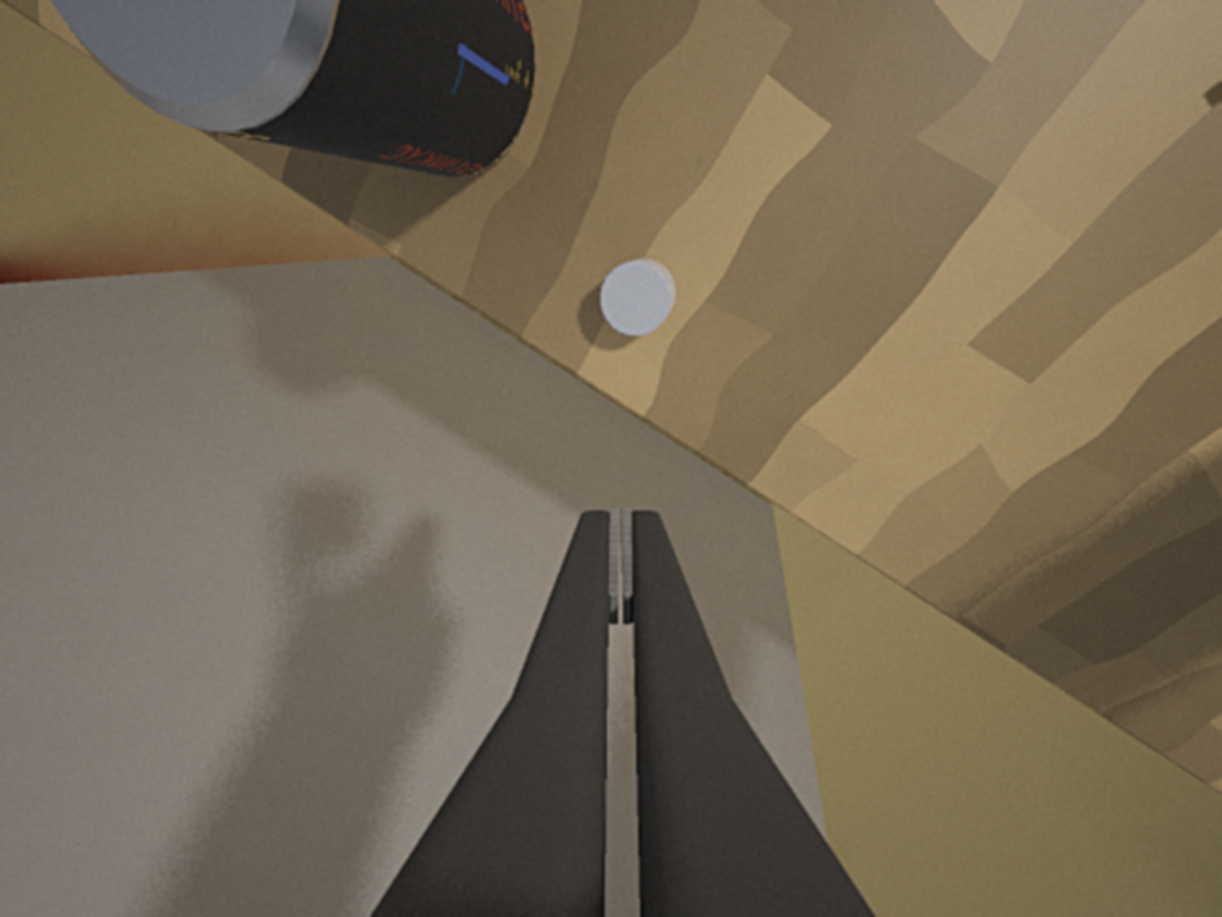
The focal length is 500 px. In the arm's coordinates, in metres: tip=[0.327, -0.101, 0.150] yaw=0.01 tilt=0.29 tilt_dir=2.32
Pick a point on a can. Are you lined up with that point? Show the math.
Can: at (327, 73)
Going straight down, the gripper lands at: (675, 372)
Gap right in the image: about -0.065 m
Gap up in the image: about 0.087 m
Image right, in the arm's axes = (cos(yaw), sin(yaw)) = (cos(0.01), sin(0.01)) = (1.000, 0.010)
Image up, in the arm's axes = (-sin(yaw), cos(yaw)) = (-0.010, 1.000)
Move = gap right * image right + gap up * image up = -0.065 * (1.000, 0.010) + 0.087 * (-0.010, 1.000) = (-0.066, 0.086) m
Target = tip + move = (0.327, -0.101) + (-0.066, 0.086) = (0.261, -0.015) m
Distance to move = sqrt((-0.066)^2 + 0.086^2) = 0.108 m
Lined up (within 0.02 m)? 0.108 >= 0.02, so no
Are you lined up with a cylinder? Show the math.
Cylinder: at (638, 297)
Going straight down, the gripper lands at: (675, 372)
Gap right in the image: about -0.013 m
Gap up in the image: about 0.034 m
Image right, in the arm's axes = (cos(yaw), sin(yaw)) = (cos(0.01), sin(0.01)) = (1.000, 0.010)
Image up, in the arm's axes = (-sin(yaw), cos(yaw)) = (-0.010, 1.000)
Move = gap right * image right + gap up * image up = -0.013 * (1.000, 0.010) + 0.034 * (-0.010, 1.000) = (-0.013, 0.034) m
Target = tip + move = (0.327, -0.101) + (-0.013, 0.034) = (0.314, -0.067) m
Distance to move = sqrt((-0.013)^2 + 0.034^2) = 0.036 m
Lined up (within 0.02 m)? 0.036 >= 0.02, so no
